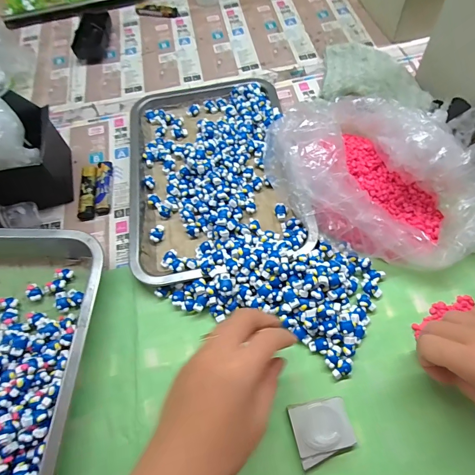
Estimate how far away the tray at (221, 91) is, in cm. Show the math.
Opposite edges: (201, 85), (201, 277)
Actual size: about 24.6 cm
Apparent size = 277 - 85 = 192 px
Focal length: about 320 px
Distance from the camera = focal length * actual size / apparent size = 320 * 24.6 / 192 = 41.0 cm
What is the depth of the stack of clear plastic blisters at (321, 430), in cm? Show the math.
Opposite edges: (291, 405), (308, 470)
Actual size: about 5.8 cm
Apparent size = sqrt((308 - 291)^2 + (470 - 405)^2) = 67 px
Distance from the camera = focal length * actual size / apparent size = 320 * 5.8 / 67 = 27.7 cm
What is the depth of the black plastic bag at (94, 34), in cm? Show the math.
Opposite edges: (98, 12), (85, 64)
Actual size: about 9.4 cm
Apparent size = sqrt((98 - 85)^2 + (64 - 12)^2) = 54 px
Distance from the camera = focal length * actual size / apparent size = 320 * 9.4 / 54 = 55.7 cm
